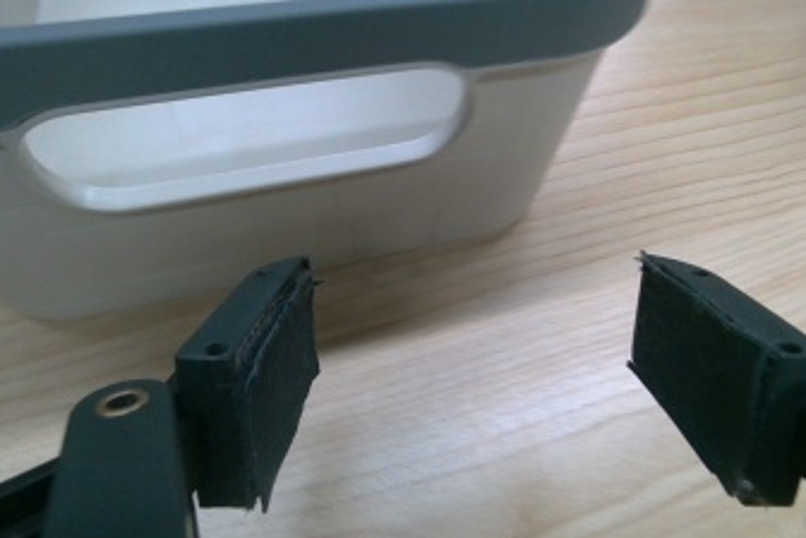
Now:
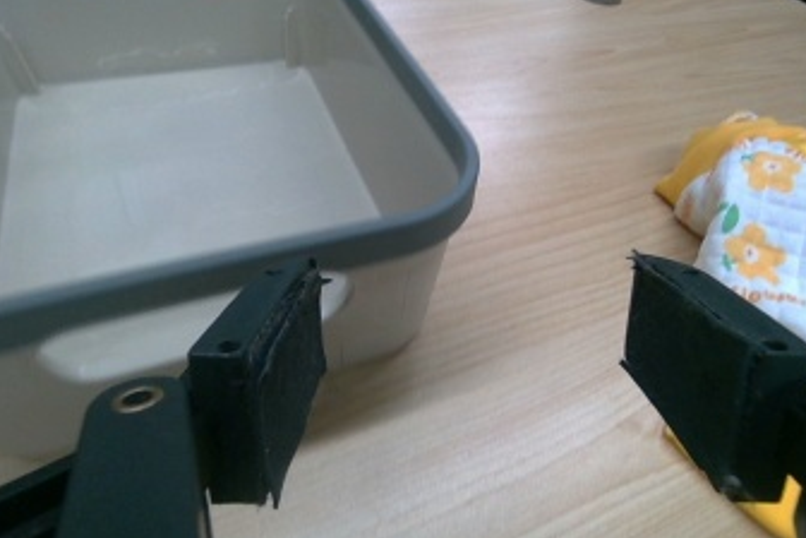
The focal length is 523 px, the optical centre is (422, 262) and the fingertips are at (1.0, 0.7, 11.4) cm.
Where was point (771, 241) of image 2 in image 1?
out of view
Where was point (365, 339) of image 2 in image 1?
[465, 209]
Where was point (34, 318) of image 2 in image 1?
[14, 77]
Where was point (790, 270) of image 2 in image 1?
out of view
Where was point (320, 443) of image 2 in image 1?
[403, 336]
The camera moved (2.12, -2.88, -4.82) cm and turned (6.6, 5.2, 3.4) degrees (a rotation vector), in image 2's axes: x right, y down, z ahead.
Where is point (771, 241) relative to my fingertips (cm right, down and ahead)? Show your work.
Match in image 1: out of view, so can't triangulate
Depth ~ 24.3 cm
Right of the camera ~ 16.4 cm
Down from the camera ~ -1.0 cm
From the fingertips = (right, down, depth) - fingertips = (16.4, -1.0, 24.3) - (1.0, 0.7, 11.4) = (15.4, -1.7, 12.9) cm
Between the fingers? no
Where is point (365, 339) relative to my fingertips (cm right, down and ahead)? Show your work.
Match in image 1: (465, 209)
Lens distortion: small
With the camera's turn undone = (465, 209) rotated by (-6.6, -5.2, -3.4) degrees = (416, 268)
Disparity in y = 268 - 339 = -71 px
Pixels from centre = 268 - 262 = 6 px
Depth = (focal length * move down - pixels from centre * move ahead) / disparity = (523 * (-2.88) - 6 * (-4.82)) / (-71) = (-1506.24 - (-28.92)) / (-71) = -1477.32 / (-71) = 20.8 cm
Right of the camera = (x - centre x) * depth / focal length = (365 - 422) * 20.8 / 523 = -2.3 cm
Down from the camera = (y - centre y) * depth / focal length = (339 - 262) * 20.8 / 523 = 3.1 cm
From the fingertips = (right, down, depth) - fingertips = (-2.3, 3.1, 20.8) - (1.0, 0.7, 11.4) = (-3.3, 2.4, 9.4) cm
Between the fingers? no
